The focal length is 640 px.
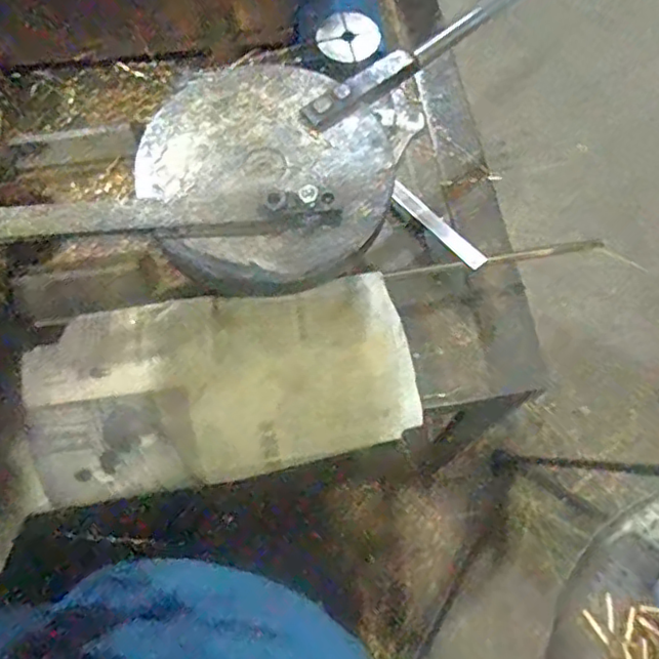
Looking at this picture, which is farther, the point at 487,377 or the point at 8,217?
the point at 487,377

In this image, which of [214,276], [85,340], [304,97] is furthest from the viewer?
[85,340]

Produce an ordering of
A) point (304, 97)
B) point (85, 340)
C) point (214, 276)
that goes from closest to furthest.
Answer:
point (214, 276) → point (304, 97) → point (85, 340)

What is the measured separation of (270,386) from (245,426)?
0.039m

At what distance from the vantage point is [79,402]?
52.5 centimetres

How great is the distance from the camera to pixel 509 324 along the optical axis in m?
0.593

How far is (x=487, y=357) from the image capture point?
1.911ft

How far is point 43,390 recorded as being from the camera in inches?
20.76

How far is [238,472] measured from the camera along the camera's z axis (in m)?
0.555

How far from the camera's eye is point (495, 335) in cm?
59.0

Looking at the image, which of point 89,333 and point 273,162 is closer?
point 273,162

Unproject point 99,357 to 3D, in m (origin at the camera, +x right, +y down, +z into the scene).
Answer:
(-0.191, 0.023, 0.531)

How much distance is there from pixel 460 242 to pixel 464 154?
0.127 metres

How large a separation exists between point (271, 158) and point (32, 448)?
31.1cm

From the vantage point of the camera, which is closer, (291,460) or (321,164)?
(321,164)

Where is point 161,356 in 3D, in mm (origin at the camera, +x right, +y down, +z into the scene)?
(-139, 22, 530)

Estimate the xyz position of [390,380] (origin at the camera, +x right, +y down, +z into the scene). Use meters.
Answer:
(0.051, 0.042, 0.540)

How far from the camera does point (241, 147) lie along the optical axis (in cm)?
48.1

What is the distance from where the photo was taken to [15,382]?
0.497m

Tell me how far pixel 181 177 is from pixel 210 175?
0.021m

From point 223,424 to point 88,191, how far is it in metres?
0.221

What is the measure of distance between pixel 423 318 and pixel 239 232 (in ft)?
0.705

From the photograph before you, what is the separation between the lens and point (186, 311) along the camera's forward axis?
54.7 centimetres
